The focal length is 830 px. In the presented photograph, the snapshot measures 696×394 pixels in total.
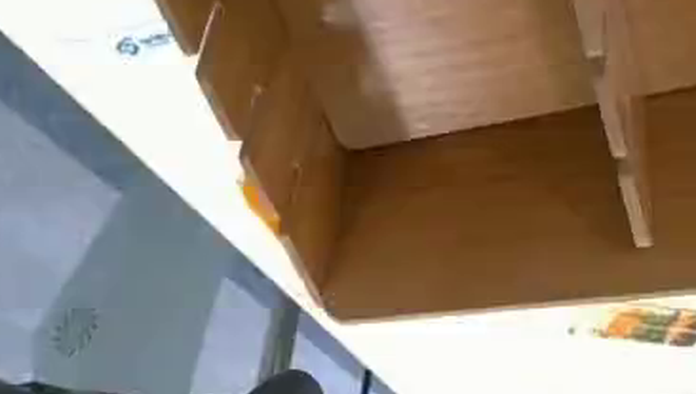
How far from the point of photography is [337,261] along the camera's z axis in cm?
24.7

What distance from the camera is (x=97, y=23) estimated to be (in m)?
0.312

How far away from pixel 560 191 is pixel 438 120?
0.047 meters

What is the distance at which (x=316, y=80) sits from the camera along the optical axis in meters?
0.254

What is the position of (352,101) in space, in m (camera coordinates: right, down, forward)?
(0.002, -0.029, 0.255)

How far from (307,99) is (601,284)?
104 millimetres

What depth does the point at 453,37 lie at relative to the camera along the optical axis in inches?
9.09

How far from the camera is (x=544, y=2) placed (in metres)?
0.216

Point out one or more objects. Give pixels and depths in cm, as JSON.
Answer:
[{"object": "dividers", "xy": [613, 58], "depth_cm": 18.7}]

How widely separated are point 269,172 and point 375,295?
4.6 cm

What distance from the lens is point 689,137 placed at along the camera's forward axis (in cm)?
21.2

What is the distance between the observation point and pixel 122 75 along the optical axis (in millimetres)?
340

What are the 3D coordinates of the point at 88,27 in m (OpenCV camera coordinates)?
(-0.097, -0.063, 0.316)

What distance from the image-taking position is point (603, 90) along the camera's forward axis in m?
0.179

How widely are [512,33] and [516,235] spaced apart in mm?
55
